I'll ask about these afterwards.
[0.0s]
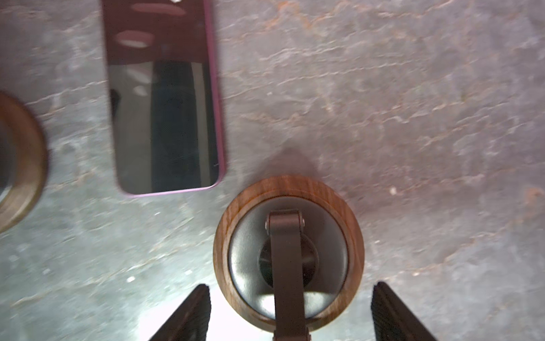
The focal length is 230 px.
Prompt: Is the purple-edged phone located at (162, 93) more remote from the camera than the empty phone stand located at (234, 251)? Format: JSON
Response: {"result": true}

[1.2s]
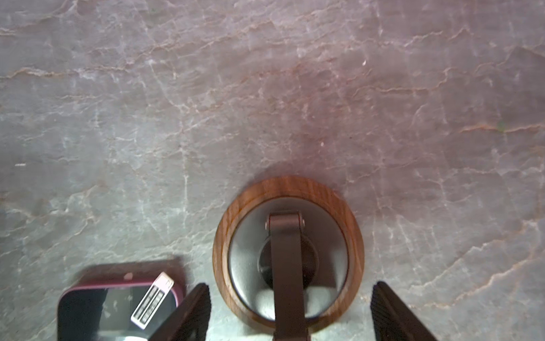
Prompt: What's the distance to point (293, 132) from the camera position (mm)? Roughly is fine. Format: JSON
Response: {"result_mm": 155}

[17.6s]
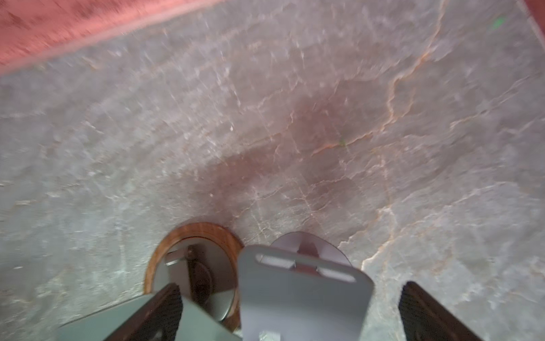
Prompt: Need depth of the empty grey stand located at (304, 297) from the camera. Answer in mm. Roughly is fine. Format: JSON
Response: {"result_mm": 101}

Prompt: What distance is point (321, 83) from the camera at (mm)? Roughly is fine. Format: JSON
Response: {"result_mm": 218}

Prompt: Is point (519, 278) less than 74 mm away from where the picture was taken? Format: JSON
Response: {"result": false}

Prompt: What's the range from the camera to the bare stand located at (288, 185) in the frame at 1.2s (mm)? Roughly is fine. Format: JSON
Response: {"result_mm": 142}

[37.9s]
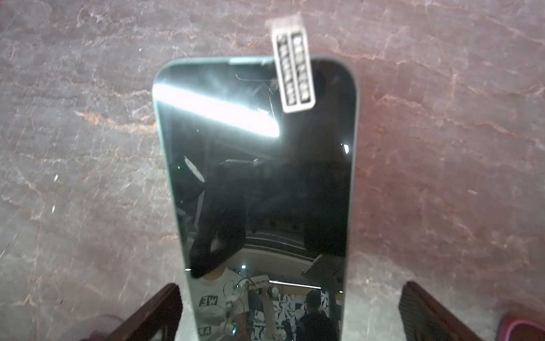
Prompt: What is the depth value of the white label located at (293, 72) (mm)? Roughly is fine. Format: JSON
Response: {"result_mm": 72}

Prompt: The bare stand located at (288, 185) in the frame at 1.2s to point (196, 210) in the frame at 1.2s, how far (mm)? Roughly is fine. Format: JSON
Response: {"result_mm": 63}

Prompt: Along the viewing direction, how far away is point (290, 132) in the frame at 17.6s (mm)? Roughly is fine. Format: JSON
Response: {"result_mm": 214}

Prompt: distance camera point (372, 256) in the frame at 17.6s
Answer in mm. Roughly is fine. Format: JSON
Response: {"result_mm": 182}

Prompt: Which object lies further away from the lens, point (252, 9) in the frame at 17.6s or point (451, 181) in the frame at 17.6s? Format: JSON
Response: {"result": "point (252, 9) in the frame at 17.6s"}

